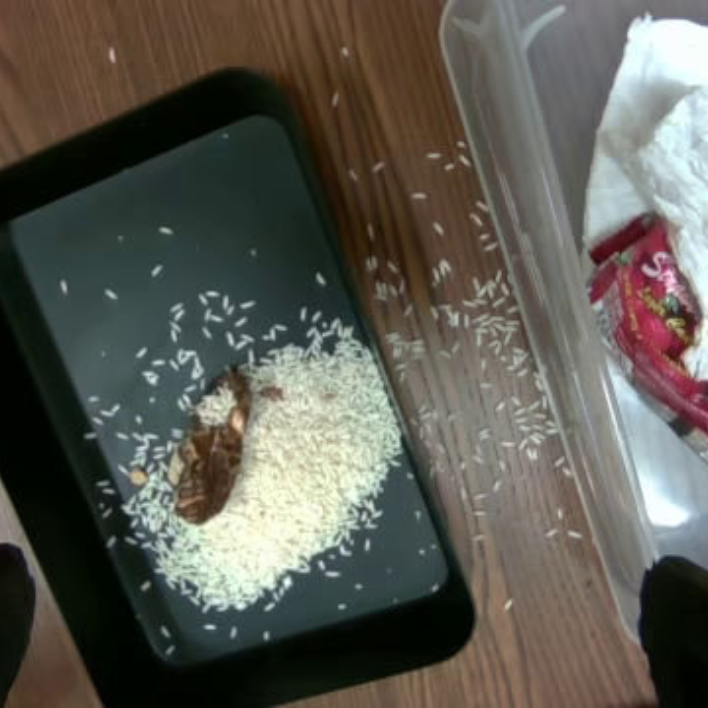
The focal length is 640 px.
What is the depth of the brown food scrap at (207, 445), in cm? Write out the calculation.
Actual size: about 2.7 cm
Endpoints: (185, 442), (241, 451)
Apparent size = sqrt((241 - 185)^2 + (451 - 442)^2) = 57 px
Depth = focal length * actual size / apparent size = 640 * 2.7 / 57 = 30.3 cm
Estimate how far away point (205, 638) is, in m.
0.336
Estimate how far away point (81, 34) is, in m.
0.295
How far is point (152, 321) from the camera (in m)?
0.311
